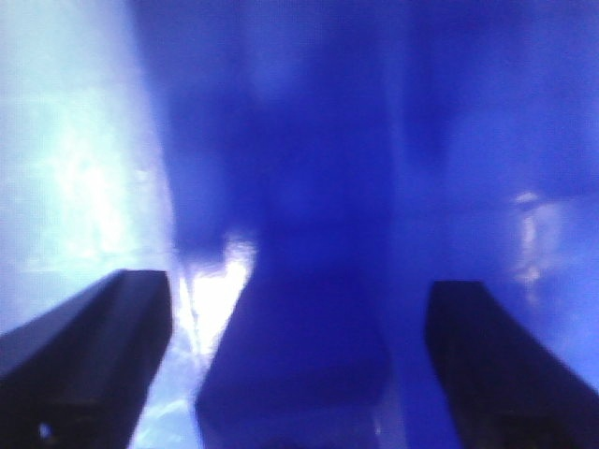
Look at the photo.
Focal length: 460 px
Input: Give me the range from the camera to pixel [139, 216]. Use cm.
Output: 15 centimetres
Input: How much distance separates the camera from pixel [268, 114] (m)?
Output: 0.15 metres
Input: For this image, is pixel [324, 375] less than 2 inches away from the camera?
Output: no
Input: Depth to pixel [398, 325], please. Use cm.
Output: 16 centimetres
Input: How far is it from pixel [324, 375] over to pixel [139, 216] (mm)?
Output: 82 millimetres
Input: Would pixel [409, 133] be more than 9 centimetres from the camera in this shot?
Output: yes
